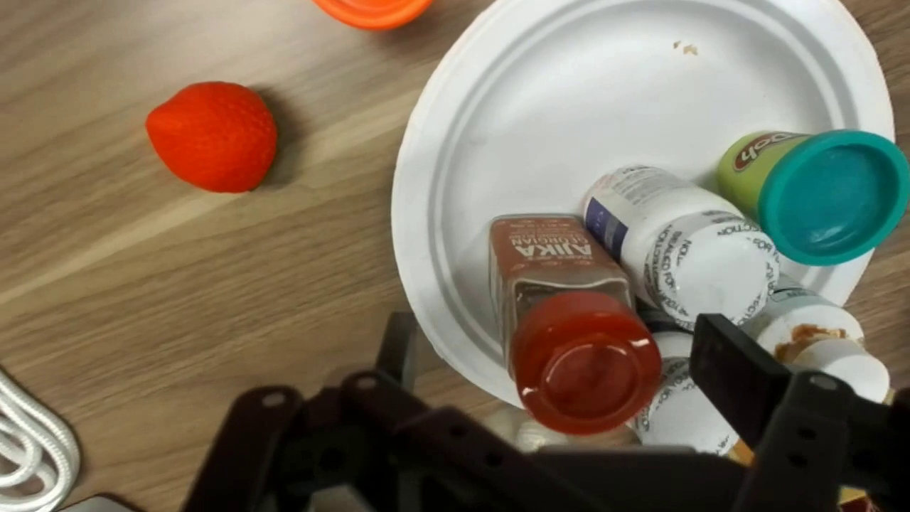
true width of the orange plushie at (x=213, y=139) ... 1.7 inches
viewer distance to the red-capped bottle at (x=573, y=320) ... 5.8 inches
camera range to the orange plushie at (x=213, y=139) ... 7.6 inches
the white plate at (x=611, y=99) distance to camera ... 9.0 inches
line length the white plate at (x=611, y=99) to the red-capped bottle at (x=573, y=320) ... 4.9 inches
